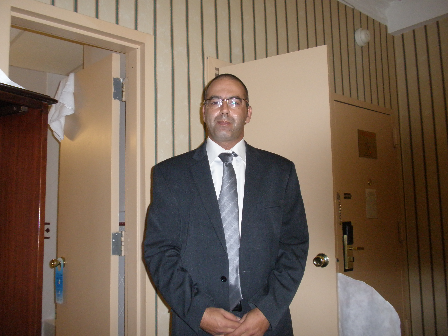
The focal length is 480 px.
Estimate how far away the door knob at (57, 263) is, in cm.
265.9
